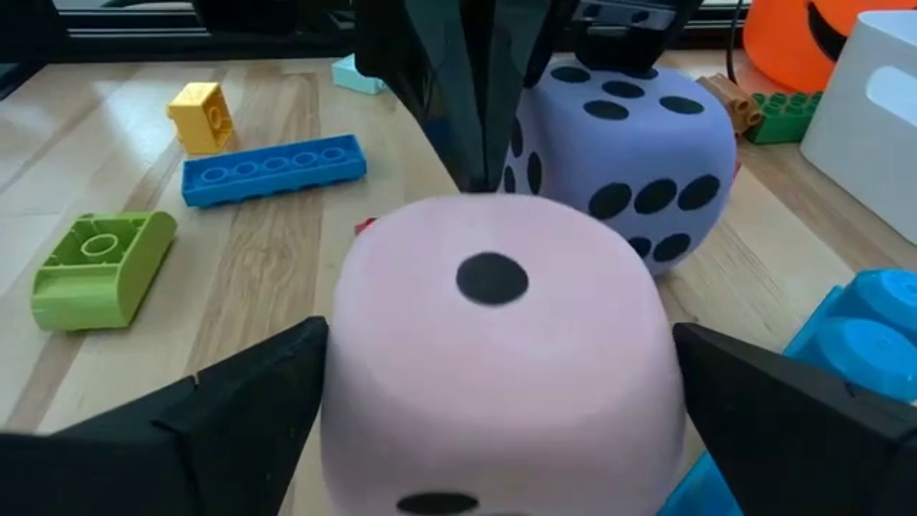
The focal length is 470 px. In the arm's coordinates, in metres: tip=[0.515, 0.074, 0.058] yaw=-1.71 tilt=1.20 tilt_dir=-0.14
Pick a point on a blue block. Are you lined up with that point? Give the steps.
Blue block: at (227, 178)
Spot straight below the gripper: (504, 339)
Gap right in the picture ~ -0.137 m
Gap up in the picture ~ 0.148 m
Picture right, in the arm's axes = (cos(yaw), sin(yaw)) = (cos(-1.71), sin(-1.71)) = (-0.139, -0.990)
Picture up, in the arm's axes = (-sin(yaw), cos(yaw)) = (0.990, -0.139)
Move = gap right * picture right + gap up * picture up = -0.137 * (-0.139, -0.990) + 0.148 * (0.990, -0.139) = (0.166, 0.115) m
Target = tip + move = (0.515, 0.074) + (0.166, 0.115) = (0.681, 0.189) m
Distance to move = sqrt(0.166**2 + 0.115**2) = 0.202 m
Lined up (within 0.02 m)? 0.202 >= 0.02, so no
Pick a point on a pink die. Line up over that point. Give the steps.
Pink die: at (505, 409)
Spot straight below the gripper: (504, 339)
Gap right in the picture ~ -0.003 m
Gap up in the picture ~ -0.026 m
Picture right, in the arm's axes = (cos(yaw), sin(yaw)) = (cos(-1.71), sin(-1.71)) = (-0.139, -0.990)
Picture up, in the arm's axes = (-sin(yaw), cos(yaw)) = (0.990, -0.139)
Move = gap right * picture right + gap up * picture up = -0.003 * (-0.139, -0.990) + (-0.026) * (0.990, -0.139) = (-0.025, 0.007) m
Target = tip + move = (0.515, 0.074) + (-0.025, 0.007) = (0.490, 0.081) m
Distance to move = sqrt((-0.025)**2 + 0.007**2) = 0.026 m
Lined up before moving (within 0.02 m)? 0.026 >= 0.02, so no
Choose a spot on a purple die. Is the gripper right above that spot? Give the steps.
Purple die: at (622, 151)
Spot straight below the gripper: (504, 339)
Gap right in the picture ~ 0.045 m
Gap up in the picture ~ 0.077 m
Picture right, in the arm's axes = (cos(yaw), sin(yaw)) = (cos(-1.71), sin(-1.71)) = (-0.139, -0.990)
Picture up, in the arm's axes = (-sin(yaw), cos(yaw)) = (0.990, -0.139)
Move = gap right * picture right + gap up * picture up = 0.045 * (-0.139, -0.990) + 0.077 * (0.990, -0.139) = (0.070, -0.055) m
Target = tip + move = (0.515, 0.074) + (0.070, -0.055) = (0.585, 0.019) m
Distance to move = sqrt(0.070**2 + (-0.055)**2) = 0.089 m
Lined up (within 0.02 m)? 0.089 >= 0.02, so no
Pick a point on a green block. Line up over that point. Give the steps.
Green block: at (93, 278)
Spot straight below the gripper: (504, 339)
Gap right in the picture ~ -0.156 m
Gap up in the picture ~ 0.063 m
Picture right, in the arm's axes = (cos(yaw), sin(yaw)) = (cos(-1.71), sin(-1.71)) = (-0.139, -0.990)
Picture up, in the arm's axes = (-sin(yaw), cos(yaw)) = (0.990, -0.139)
Move = gap right * picture right + gap up * picture up = -0.156 * (-0.139, -0.990) + 0.063 * (0.990, -0.139) = (0.084, 0.146) m
Target = tip + move = (0.515, 0.074) + (0.084, 0.146) = (0.599, 0.220) m
Distance to move = sqrt(0.084**2 + 0.146**2) = 0.168 m
Lined up before moving (within 0.02 m)? 0.168 >= 0.02, so no
